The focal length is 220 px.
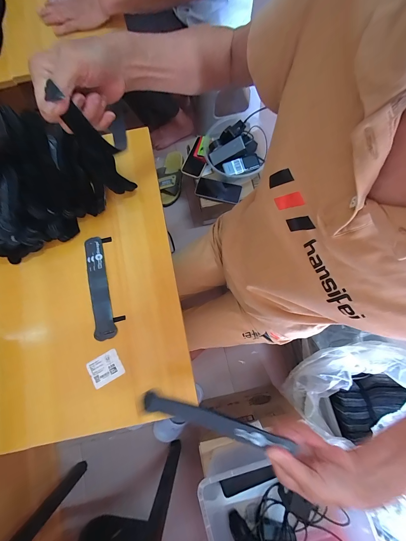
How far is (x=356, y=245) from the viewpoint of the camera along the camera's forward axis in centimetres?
19.8

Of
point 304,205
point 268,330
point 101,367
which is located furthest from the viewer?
point 268,330

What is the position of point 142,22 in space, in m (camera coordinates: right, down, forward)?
(-0.161, -0.656, 0.591)

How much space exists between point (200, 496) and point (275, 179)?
22.13 inches

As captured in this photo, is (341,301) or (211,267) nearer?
(341,301)

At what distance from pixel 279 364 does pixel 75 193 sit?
0.851 m

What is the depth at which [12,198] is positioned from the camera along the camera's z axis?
1.252ft

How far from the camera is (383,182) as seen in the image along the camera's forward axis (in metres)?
0.161

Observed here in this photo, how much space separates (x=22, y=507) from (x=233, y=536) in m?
0.627

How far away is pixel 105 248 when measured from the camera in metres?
0.450

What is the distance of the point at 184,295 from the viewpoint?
1.863ft

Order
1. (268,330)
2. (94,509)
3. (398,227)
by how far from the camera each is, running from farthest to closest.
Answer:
(94,509) > (268,330) > (398,227)

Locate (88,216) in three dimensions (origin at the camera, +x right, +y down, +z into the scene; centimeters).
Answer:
(-23.1, -10.9, 44.9)

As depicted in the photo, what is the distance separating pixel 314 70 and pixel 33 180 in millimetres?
446

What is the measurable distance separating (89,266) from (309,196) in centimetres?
40.4

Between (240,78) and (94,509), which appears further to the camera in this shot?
(94,509)

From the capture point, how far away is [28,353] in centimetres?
43.8

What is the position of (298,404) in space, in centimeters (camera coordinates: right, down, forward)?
(29.2, 41.1, 68.4)

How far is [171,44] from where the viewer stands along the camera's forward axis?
0.918 feet

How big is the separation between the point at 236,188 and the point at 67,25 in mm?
609

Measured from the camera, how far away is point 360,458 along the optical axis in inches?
10.14

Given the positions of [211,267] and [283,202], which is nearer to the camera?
[283,202]

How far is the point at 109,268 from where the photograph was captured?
1.442 feet
